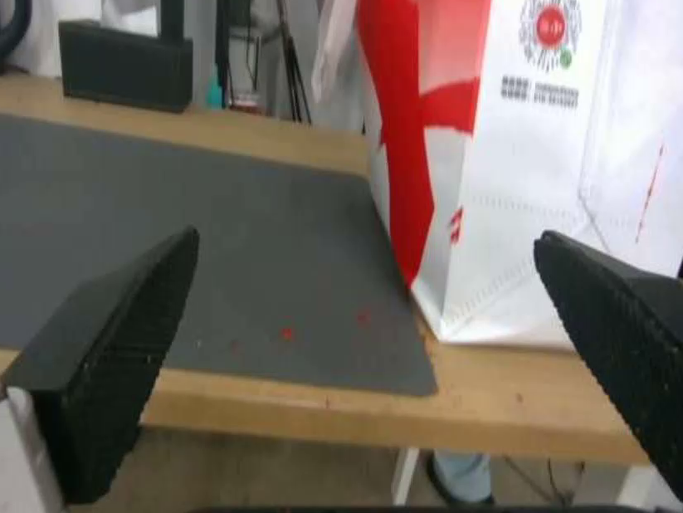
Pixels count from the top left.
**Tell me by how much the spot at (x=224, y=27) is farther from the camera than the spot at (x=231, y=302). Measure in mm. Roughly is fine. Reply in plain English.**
Measured from the camera, the spot at (x=224, y=27) sits behind the spot at (x=231, y=302) by 1098mm.

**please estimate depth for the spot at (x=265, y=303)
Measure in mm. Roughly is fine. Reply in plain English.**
Looking through the camera, the spot at (x=265, y=303) is about 327mm away.

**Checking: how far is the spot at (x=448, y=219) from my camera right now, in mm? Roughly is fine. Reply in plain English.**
The camera depth at the spot at (x=448, y=219) is 315mm.

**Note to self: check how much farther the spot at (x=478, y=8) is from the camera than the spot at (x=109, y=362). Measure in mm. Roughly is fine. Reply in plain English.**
The depth offset of the spot at (x=478, y=8) relative to the spot at (x=109, y=362) is 208mm.

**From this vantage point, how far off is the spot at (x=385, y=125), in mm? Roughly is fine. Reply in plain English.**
The spot at (x=385, y=125) has a depth from the camera of 352mm.

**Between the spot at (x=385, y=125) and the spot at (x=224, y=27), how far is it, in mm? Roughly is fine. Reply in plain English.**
Measured in 3D, the distance from the spot at (x=224, y=27) to the spot at (x=385, y=125) is 1275mm.

